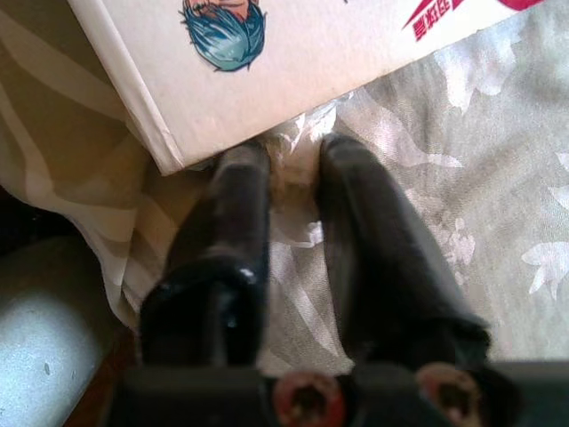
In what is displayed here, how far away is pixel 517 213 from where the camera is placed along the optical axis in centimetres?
12.4

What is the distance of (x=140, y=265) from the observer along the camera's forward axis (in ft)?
0.32

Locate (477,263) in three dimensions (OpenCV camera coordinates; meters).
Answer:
(0.069, 0.019, 0.125)

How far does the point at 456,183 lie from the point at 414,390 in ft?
0.27

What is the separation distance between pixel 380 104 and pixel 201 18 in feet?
0.21

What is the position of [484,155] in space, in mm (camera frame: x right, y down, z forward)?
(68, -18, 120)

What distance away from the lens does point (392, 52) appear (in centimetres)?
7.7

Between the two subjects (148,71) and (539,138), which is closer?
(148,71)

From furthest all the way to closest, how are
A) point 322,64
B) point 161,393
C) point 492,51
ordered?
1. point 492,51
2. point 322,64
3. point 161,393

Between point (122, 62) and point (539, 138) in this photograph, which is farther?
point (539, 138)

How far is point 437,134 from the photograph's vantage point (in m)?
0.12

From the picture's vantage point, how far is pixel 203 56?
0.07m

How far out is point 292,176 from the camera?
8.8cm

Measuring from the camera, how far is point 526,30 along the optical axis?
0.12m

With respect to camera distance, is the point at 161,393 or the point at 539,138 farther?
the point at 539,138

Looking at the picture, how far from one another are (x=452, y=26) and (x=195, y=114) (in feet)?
0.20

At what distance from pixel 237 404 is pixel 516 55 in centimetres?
13.3

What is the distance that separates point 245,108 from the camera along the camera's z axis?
7.3 centimetres

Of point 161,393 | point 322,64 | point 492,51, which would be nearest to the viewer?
point 161,393

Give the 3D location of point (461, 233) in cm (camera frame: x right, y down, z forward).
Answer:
(6.1, 0.9, 12.1)

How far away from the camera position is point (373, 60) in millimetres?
76

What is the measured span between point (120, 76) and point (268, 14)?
0.03 meters
